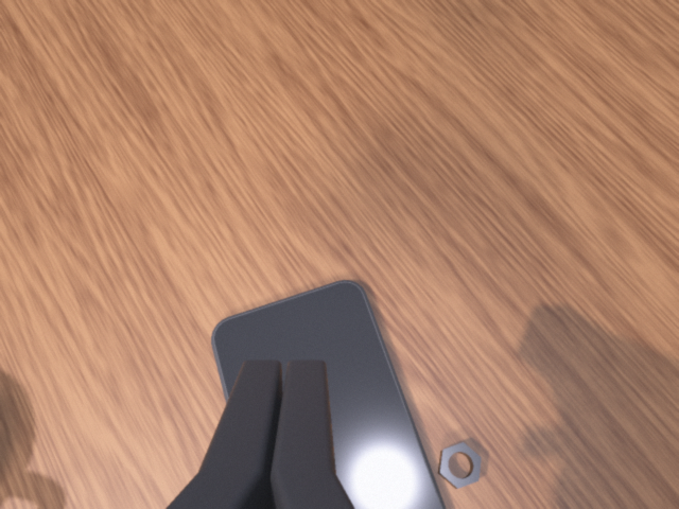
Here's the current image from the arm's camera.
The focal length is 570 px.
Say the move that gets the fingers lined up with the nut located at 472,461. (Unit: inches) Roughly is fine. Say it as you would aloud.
right by three inches and down by four inches

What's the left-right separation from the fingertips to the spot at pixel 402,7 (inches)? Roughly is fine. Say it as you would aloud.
right by two inches

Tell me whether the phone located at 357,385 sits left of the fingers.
no

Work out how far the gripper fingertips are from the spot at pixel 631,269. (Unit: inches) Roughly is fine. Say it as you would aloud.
nine inches

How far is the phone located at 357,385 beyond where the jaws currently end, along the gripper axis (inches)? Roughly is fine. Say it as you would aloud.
five inches

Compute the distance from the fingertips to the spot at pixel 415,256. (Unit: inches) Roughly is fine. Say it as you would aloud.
seven inches

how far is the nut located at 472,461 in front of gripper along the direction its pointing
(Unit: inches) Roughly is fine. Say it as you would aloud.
four inches

